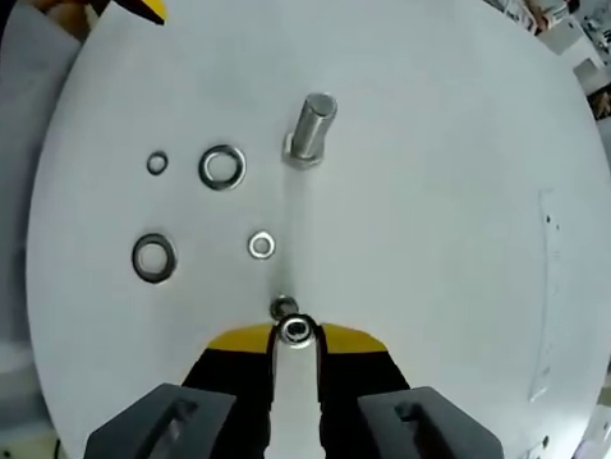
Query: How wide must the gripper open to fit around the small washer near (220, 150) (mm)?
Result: Around 34 millimetres across.
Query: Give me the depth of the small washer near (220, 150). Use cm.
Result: Maybe 19.6 centimetres.
